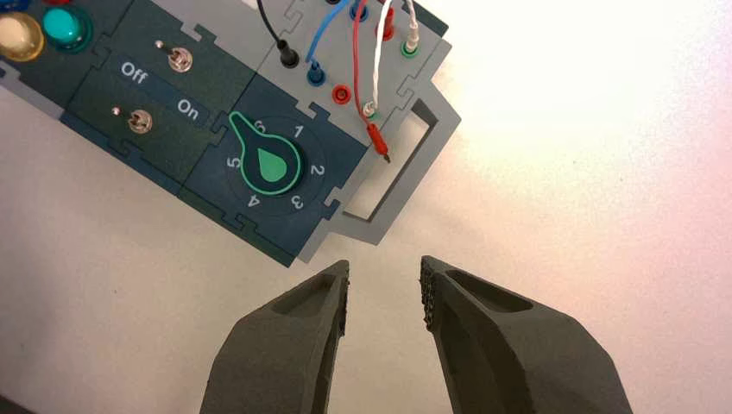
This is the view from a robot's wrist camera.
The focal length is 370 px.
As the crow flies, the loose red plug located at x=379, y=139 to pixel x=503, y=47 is 18.8 cm.
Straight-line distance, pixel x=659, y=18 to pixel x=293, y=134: 37.7 cm.
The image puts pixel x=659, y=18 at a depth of 35.8 cm.
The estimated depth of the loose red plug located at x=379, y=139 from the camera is 26.4 cm.
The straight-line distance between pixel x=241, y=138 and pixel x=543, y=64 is 29.7 cm.
